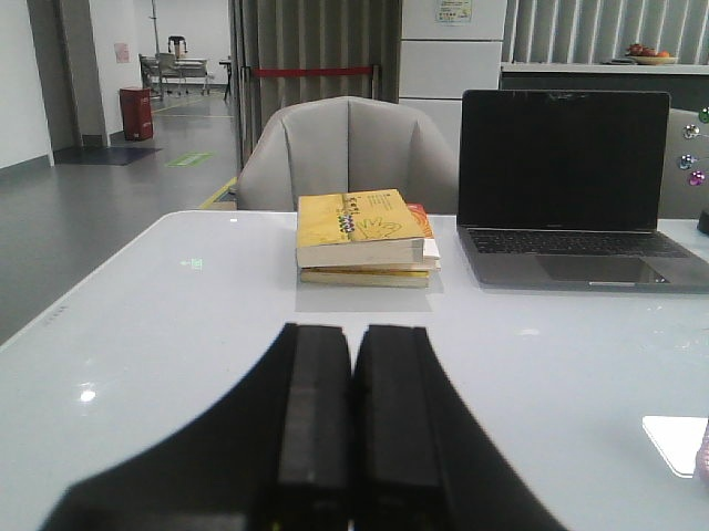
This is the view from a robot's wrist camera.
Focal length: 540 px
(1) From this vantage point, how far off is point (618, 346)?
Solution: 20.3 in.
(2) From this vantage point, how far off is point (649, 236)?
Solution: 30.9 in.
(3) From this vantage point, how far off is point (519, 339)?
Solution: 20.8 in.
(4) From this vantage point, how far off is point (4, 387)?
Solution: 17.6 in.
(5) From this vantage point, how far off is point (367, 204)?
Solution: 28.4 in.
